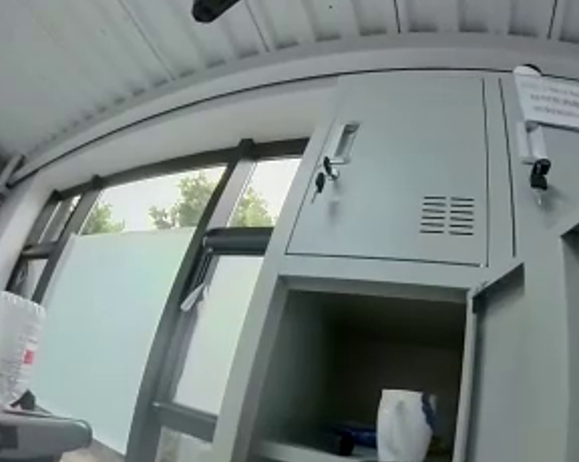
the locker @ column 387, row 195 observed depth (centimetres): 40.3
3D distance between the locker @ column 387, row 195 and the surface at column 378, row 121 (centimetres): 17.1
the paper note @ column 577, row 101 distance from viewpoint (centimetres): 36.8
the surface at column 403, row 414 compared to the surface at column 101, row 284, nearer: surface at column 403, row 414
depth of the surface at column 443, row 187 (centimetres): 37.3
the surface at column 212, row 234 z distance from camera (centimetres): 154.5
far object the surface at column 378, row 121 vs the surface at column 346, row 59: surface at column 346, row 59
